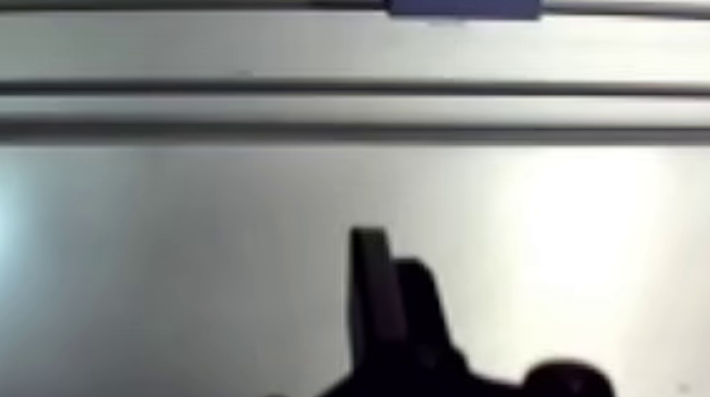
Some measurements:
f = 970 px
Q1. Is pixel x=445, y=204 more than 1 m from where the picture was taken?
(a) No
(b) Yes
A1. a

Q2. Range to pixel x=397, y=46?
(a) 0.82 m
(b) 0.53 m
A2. b

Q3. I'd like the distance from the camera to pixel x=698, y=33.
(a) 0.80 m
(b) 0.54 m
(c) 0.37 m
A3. b

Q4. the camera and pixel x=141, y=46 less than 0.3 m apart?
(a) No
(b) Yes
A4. a

